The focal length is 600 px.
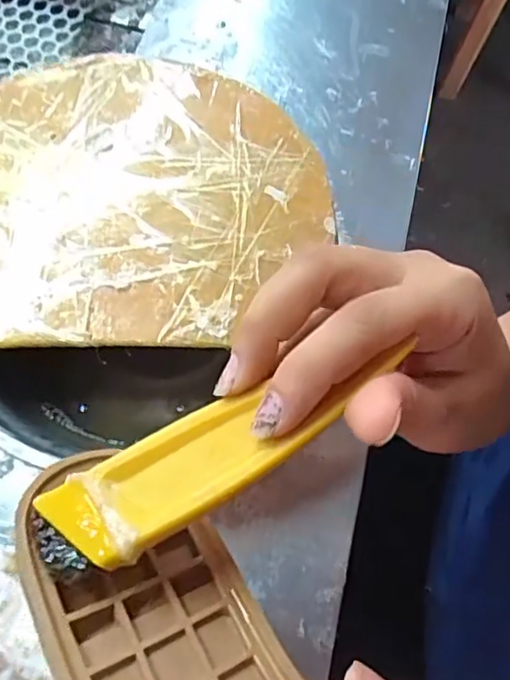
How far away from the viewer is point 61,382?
36.6 cm

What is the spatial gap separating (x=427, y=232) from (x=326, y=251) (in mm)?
1199

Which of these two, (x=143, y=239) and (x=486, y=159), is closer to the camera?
(x=143, y=239)

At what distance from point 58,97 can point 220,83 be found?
9.6 centimetres

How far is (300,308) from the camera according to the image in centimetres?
18.8

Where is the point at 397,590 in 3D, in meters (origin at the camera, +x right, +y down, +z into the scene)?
(0.102, 0.177, 0.420)

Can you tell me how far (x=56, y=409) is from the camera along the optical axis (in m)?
0.351

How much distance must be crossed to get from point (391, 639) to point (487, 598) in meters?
0.106

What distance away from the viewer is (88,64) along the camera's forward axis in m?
0.383

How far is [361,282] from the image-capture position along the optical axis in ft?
0.629

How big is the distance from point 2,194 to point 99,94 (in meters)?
0.086

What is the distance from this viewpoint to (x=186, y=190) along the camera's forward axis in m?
0.345

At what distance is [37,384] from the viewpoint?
0.361 m

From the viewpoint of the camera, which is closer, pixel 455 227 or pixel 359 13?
pixel 359 13

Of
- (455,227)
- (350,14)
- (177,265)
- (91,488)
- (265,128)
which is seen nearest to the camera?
(91,488)

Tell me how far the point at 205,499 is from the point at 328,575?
18.2cm

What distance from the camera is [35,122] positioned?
0.363 metres

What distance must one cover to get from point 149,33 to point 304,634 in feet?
1.478

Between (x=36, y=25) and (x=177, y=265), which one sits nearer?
(x=177, y=265)

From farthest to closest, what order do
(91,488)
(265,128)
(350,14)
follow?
(350,14) > (265,128) > (91,488)

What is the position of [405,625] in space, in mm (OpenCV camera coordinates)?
(106, 197, 410)

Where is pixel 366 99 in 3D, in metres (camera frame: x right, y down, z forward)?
(0.089, -0.188, 0.461)

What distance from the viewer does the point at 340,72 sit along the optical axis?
0.470 metres
